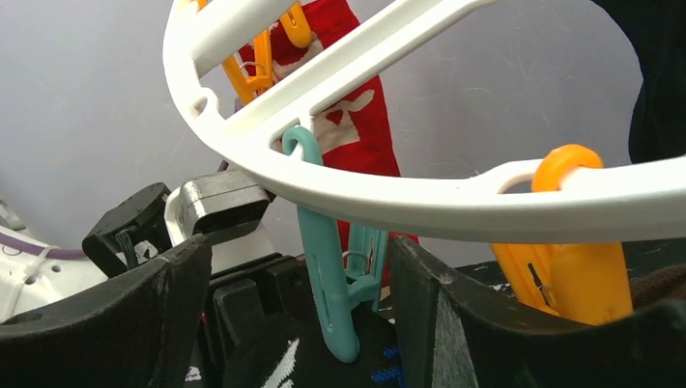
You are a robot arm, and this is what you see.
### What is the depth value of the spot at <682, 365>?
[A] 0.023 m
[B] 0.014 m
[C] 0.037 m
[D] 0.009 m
C

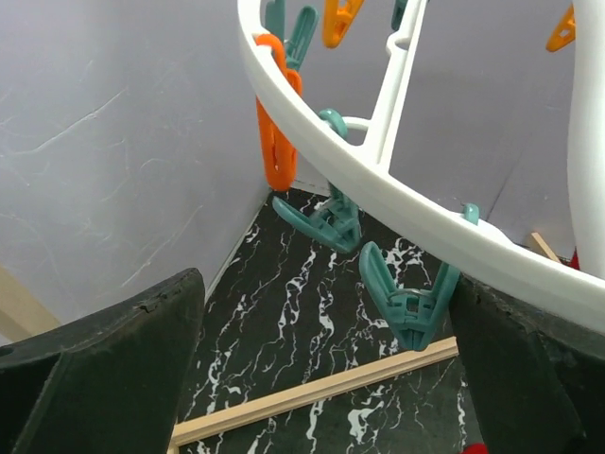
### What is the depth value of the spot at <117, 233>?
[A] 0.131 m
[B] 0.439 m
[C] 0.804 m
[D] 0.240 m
B

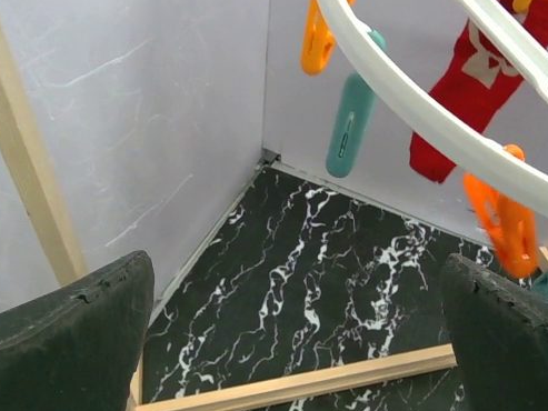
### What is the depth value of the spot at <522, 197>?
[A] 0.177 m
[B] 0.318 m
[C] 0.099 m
A

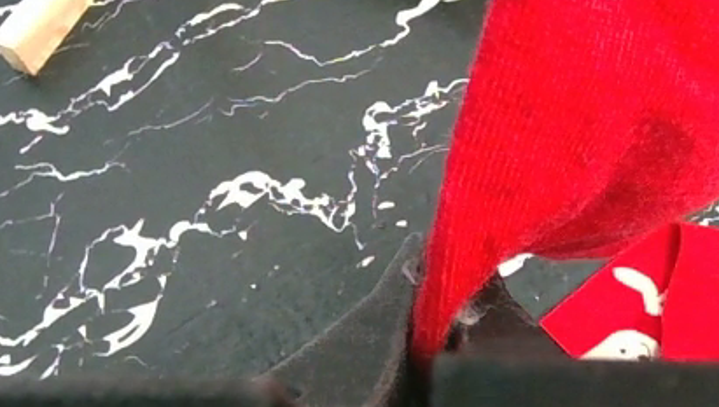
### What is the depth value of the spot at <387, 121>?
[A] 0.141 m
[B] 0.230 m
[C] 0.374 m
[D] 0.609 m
C

